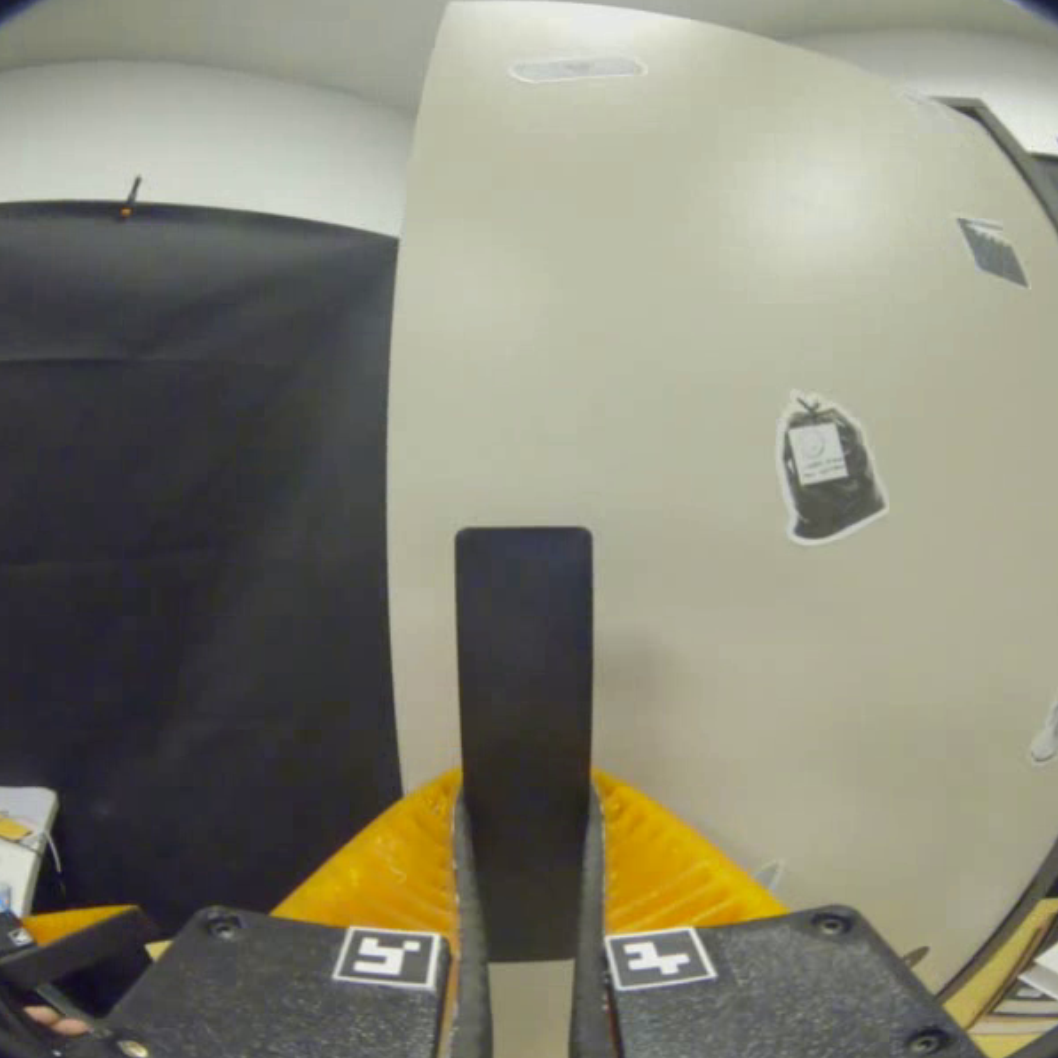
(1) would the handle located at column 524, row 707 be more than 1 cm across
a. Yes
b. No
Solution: a
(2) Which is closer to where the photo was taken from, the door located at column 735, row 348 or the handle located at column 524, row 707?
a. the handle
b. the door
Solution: a
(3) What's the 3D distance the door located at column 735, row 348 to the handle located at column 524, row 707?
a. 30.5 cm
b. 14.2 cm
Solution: b
